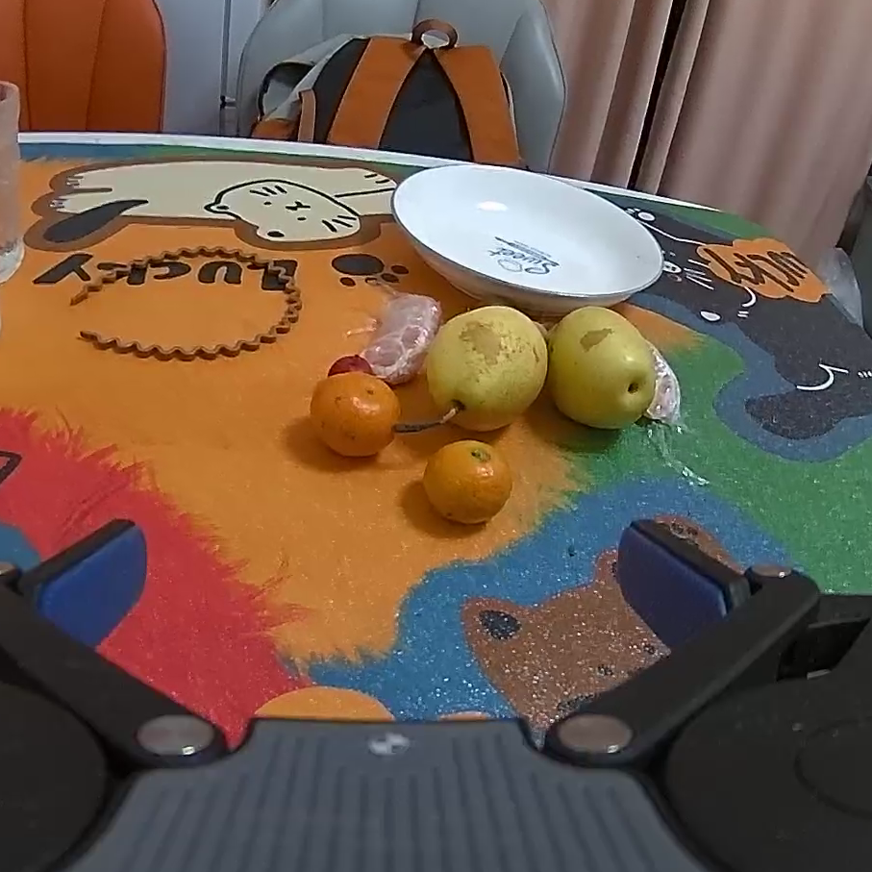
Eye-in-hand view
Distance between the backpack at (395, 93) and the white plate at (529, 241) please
44.6 cm
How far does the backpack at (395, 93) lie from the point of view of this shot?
91.4 cm
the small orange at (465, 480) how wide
3.8 cm
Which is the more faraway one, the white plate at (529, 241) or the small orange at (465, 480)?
The white plate
